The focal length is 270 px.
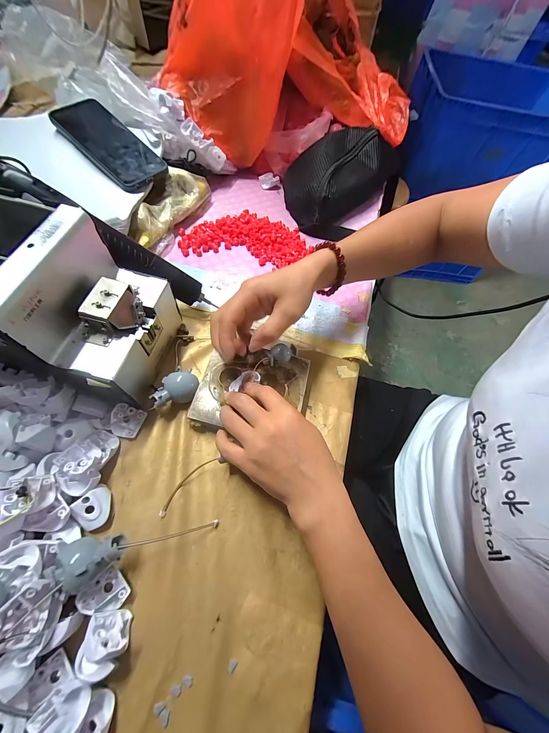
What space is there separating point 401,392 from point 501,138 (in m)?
1.329

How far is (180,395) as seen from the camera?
29.1 cm

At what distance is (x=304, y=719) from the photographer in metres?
0.208

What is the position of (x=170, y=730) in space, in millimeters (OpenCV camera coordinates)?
(-77, 269, 196)

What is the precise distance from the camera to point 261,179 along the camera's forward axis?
0.515m

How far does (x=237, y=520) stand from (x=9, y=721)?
0.600 ft

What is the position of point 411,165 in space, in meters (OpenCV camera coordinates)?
(0.567, -0.830, 1.099)

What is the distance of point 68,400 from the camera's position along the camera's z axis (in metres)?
0.249

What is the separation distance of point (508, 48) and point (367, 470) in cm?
230.3

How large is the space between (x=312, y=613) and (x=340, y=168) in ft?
2.033

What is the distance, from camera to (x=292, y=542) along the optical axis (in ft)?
0.841

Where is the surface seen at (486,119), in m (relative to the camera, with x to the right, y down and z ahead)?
(0.805, -0.938, 1.009)

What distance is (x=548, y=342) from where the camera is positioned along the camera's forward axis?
0.176 m

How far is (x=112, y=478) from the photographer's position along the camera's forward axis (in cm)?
27.0

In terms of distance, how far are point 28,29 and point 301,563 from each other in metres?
1.236

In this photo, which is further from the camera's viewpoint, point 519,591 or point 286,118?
point 286,118

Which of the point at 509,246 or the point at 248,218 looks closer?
the point at 509,246

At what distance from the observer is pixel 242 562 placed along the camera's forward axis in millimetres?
245

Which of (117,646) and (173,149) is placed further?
(173,149)

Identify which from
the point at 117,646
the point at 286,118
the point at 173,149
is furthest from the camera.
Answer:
the point at 286,118

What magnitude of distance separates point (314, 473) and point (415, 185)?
1.415 metres

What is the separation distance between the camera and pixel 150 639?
219 millimetres

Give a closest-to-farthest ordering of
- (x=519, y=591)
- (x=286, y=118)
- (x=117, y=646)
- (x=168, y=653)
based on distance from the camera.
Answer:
(x=519, y=591), (x=117, y=646), (x=168, y=653), (x=286, y=118)
